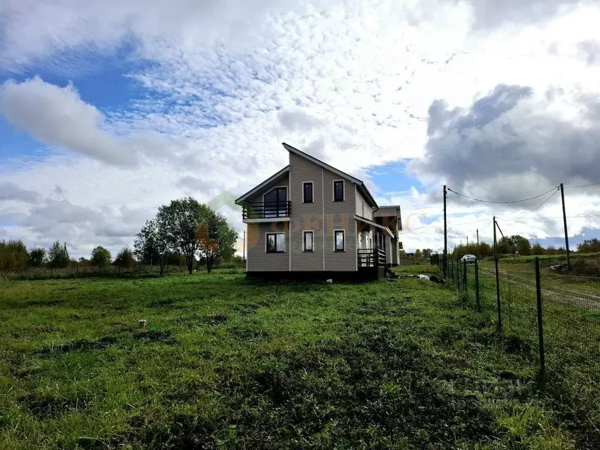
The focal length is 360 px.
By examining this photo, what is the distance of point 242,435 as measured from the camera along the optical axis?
3893 mm

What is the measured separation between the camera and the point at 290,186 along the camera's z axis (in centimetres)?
2292

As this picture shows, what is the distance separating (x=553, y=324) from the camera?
793cm

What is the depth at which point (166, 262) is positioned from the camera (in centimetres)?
4334

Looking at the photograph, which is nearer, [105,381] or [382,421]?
[382,421]

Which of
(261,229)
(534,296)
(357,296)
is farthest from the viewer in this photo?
(261,229)

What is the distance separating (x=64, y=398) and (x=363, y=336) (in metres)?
5.31

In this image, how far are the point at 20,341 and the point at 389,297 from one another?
1141cm

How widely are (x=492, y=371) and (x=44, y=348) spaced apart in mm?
7987

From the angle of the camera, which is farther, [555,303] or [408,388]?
[555,303]

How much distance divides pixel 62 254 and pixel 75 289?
30.5 metres

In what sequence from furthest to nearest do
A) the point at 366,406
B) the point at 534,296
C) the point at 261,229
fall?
the point at 261,229 > the point at 534,296 > the point at 366,406

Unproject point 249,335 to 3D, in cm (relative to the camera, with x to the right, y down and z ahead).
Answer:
(-110, 242, 788)

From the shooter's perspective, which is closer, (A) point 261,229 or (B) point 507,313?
(B) point 507,313

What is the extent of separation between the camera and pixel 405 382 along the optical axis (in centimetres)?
510

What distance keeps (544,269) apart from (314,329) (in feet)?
83.8

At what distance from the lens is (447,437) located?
381 cm

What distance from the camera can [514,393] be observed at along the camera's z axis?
4789 millimetres

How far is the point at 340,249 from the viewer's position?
22.2 m

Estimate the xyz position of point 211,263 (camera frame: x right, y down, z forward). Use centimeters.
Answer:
(-1036, 451, 4234)

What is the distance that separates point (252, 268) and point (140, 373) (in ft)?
58.6

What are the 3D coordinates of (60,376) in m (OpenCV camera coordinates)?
(-3.60, 2.27, 5.40)

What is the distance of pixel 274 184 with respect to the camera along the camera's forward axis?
23.8 metres
